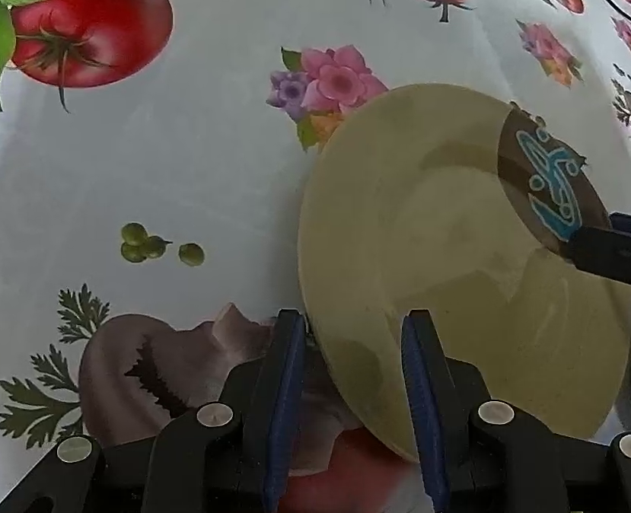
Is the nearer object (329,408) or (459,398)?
(459,398)

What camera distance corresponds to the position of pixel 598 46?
0.934ft

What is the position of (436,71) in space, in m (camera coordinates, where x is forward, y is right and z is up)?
(0.198, 0.055, 0.084)

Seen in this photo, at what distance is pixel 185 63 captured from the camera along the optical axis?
15.3 cm

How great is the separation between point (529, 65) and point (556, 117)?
0.118ft

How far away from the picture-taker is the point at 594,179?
0.218 m

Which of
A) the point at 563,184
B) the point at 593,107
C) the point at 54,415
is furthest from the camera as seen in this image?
the point at 593,107

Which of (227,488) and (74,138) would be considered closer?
(227,488)

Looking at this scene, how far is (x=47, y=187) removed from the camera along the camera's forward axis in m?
0.125

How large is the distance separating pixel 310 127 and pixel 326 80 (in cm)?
2.5

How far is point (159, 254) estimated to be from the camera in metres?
0.132

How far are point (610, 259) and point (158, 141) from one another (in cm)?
16.5

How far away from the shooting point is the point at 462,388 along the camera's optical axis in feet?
0.288

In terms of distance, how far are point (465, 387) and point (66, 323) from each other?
0.338ft

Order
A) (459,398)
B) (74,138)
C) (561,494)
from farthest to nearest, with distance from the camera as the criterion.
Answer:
(74,138) → (459,398) → (561,494)

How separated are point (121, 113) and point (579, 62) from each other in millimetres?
283

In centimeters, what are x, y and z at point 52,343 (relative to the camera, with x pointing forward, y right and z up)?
(11.4, -7.3, -2.6)

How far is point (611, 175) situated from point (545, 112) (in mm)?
57

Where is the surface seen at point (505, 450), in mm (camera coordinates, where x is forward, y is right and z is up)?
(67, 30, -32)

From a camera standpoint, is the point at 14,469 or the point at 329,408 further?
the point at 329,408

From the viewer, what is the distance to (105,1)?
149 mm

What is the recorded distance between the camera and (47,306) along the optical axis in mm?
116

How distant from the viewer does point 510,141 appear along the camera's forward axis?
169 millimetres
